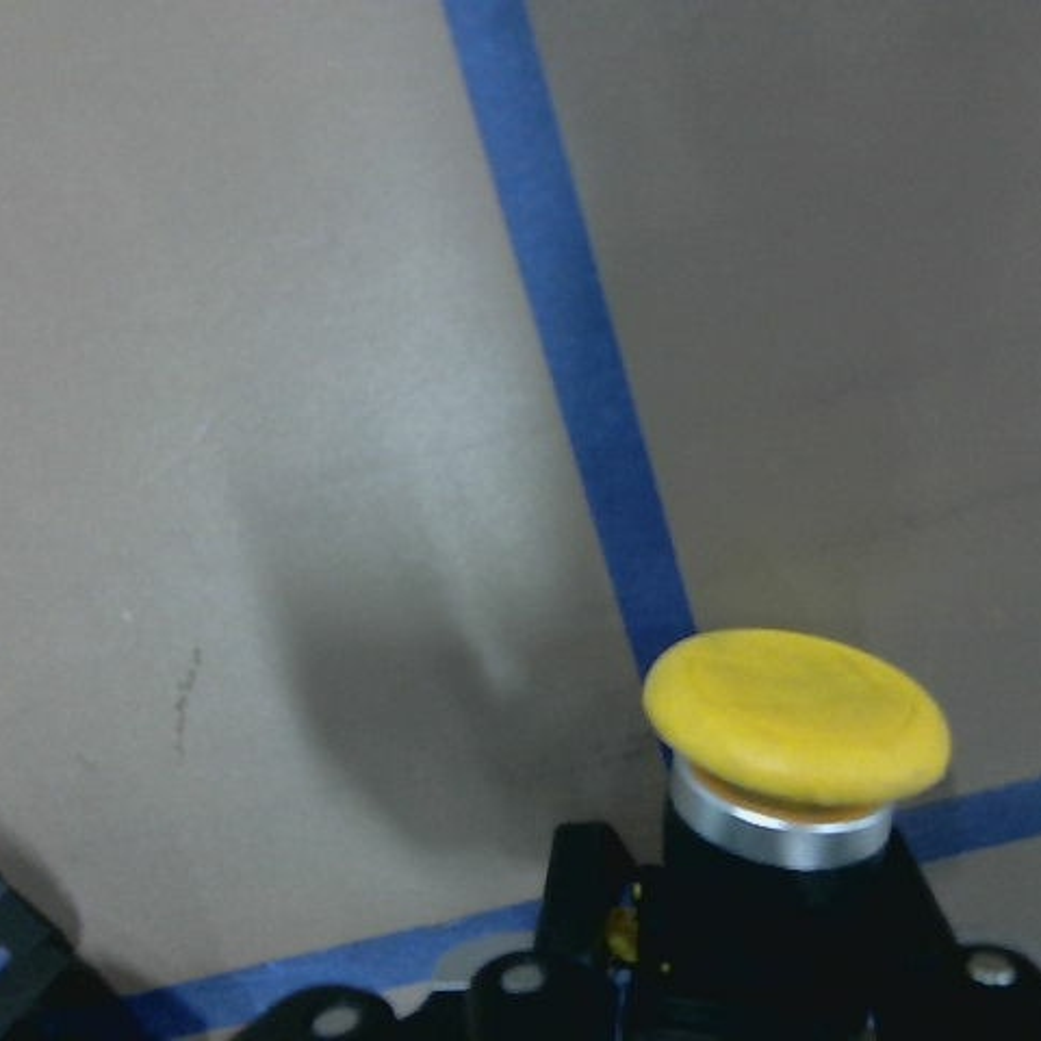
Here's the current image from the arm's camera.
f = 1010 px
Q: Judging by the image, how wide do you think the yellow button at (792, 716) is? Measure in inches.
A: 1.5
